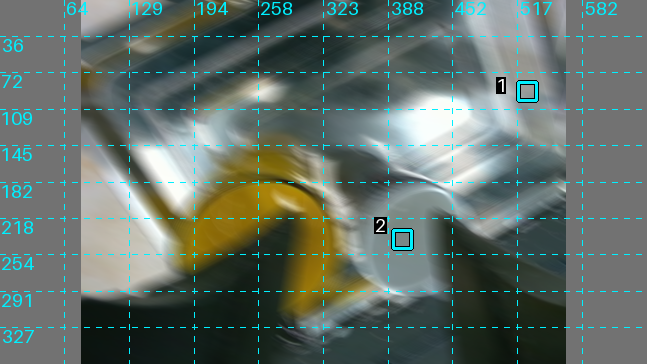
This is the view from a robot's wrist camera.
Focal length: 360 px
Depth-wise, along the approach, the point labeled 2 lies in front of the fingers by 3 centimetres.
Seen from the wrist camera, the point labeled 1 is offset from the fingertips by 13 centimetres right.
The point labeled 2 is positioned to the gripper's right.
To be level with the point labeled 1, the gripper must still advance 16 centimetres.
